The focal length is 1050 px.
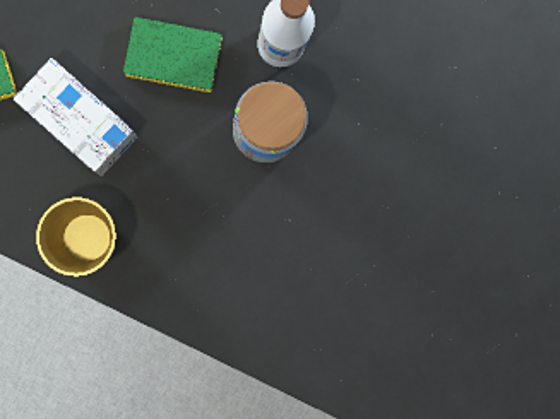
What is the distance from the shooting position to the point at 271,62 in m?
1.33

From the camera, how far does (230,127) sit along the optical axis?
1.34m

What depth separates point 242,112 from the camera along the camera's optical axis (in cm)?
119.0

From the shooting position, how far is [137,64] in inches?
51.45

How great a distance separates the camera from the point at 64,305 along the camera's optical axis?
203.5cm

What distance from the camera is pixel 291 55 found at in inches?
50.01

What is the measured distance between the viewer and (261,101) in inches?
46.93

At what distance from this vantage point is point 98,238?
131.7 cm

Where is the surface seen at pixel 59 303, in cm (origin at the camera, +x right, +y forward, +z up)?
(-42.8, 203.5, -18.1)

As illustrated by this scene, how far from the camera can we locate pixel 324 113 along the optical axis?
1345 millimetres

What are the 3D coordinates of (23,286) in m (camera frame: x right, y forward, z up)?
(-0.497, 2.032, -0.148)
